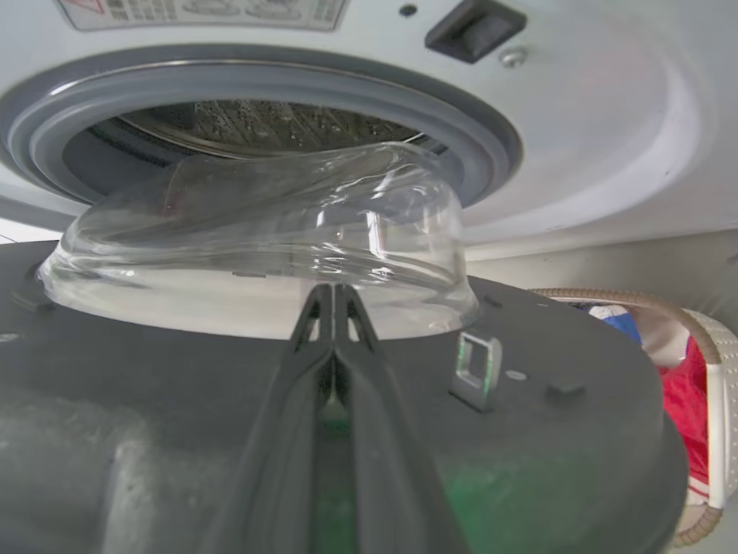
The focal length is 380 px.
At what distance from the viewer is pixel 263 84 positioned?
0.145 meters

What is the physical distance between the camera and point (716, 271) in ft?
1.500

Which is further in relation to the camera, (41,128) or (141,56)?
(41,128)

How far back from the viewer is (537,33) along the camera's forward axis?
12.7 centimetres

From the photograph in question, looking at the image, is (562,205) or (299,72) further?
(562,205)

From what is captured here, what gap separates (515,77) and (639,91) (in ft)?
0.172

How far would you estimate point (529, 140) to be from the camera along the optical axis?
8.49 inches

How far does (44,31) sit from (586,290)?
0.481 meters

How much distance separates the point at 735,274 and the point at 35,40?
61.7 centimetres

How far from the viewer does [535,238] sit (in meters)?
0.461

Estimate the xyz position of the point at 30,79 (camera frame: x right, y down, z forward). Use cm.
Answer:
(-13.1, -7.7, 13.0)

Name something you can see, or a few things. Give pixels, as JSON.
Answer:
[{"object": "grey rubber ring", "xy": [31, 122]}, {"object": "steel drum", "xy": [253, 122]}, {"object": "clear glass bowl", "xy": [253, 231]}]

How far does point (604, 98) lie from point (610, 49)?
40 mm

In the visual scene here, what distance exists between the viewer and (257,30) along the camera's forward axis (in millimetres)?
119

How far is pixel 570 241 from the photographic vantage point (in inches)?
19.11

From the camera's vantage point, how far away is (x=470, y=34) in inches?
5.08

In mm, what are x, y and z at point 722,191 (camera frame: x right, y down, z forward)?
(246, -59, 281)

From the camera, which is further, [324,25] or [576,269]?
[576,269]
